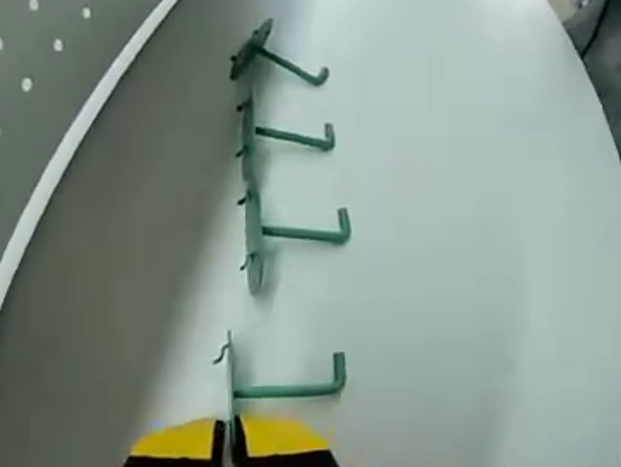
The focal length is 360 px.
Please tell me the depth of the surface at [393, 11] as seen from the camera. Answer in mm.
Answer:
221 mm.
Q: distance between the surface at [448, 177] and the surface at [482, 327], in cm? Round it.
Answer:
7 cm.
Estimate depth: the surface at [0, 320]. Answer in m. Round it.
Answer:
0.11 m.
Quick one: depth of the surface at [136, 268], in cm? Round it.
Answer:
13 cm.
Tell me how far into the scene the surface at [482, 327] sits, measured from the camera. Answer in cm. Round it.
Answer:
14 cm.
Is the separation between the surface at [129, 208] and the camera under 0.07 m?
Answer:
No.
